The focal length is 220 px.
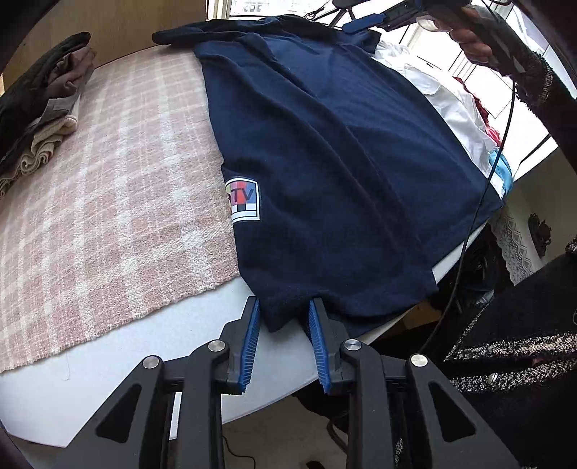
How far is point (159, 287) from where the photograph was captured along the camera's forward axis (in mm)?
118

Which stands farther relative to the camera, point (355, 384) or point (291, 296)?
point (291, 296)

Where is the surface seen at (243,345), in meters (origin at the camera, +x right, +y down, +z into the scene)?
(-0.017, 0.039, 0.078)

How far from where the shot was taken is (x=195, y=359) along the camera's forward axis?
0.065 meters

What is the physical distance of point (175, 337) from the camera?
0.360 ft

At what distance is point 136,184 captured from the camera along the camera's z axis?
0.455 ft

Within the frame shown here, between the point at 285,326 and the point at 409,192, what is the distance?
151mm

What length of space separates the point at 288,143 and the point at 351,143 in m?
0.054

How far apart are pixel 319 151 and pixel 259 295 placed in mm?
112

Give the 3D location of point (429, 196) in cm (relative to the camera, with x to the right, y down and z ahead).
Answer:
(13.4, -4.5, 17.4)

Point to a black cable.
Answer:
(486, 188)

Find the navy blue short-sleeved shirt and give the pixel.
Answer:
(343, 162)

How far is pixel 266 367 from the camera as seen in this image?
0.114 meters

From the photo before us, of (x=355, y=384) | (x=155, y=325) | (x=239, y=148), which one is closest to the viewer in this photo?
(x=355, y=384)

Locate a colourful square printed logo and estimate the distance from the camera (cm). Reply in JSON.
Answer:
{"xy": [243, 198], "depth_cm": 13.6}

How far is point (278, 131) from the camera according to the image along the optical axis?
16.1 cm

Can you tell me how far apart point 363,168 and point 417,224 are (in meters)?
0.064

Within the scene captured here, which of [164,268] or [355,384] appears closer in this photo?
[355,384]

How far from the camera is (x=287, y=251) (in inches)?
5.17

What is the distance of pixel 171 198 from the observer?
0.140 metres

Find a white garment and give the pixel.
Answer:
(451, 108)

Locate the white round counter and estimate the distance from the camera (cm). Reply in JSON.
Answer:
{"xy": [114, 358], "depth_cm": 9.4}
